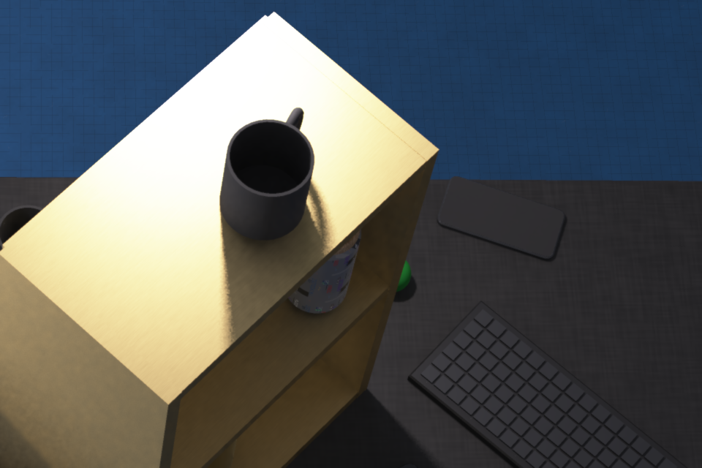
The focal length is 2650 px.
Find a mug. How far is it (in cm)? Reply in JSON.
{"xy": [267, 178], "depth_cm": 244.3}
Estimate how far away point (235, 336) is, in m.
2.369
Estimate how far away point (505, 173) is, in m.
4.172
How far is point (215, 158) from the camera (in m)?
2.451
